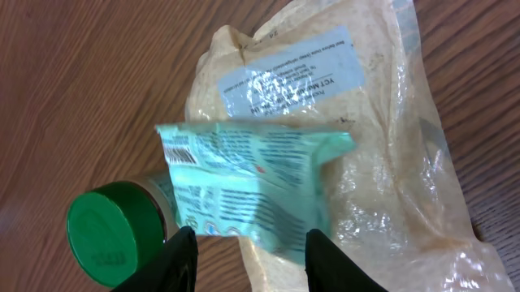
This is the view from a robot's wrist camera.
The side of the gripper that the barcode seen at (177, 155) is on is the left.
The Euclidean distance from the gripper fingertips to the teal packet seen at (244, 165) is 5.2 cm.
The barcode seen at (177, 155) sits 15.9 cm from the camera.
